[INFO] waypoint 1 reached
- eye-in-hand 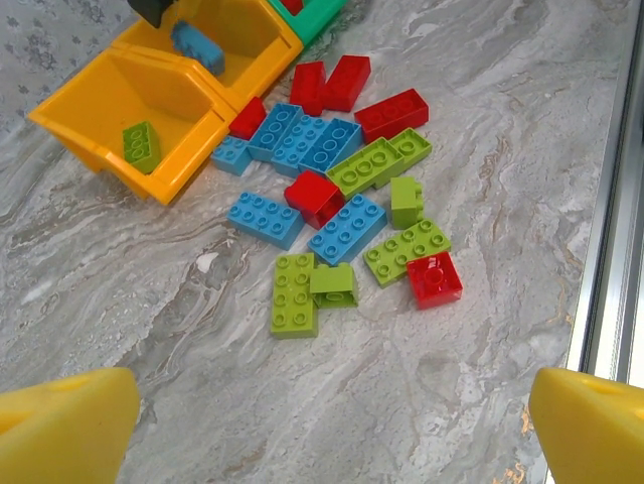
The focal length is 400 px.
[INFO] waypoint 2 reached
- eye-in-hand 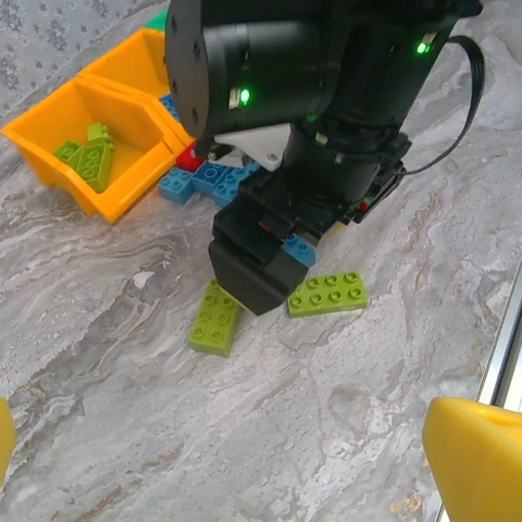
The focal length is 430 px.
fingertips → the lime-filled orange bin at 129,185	38 cm
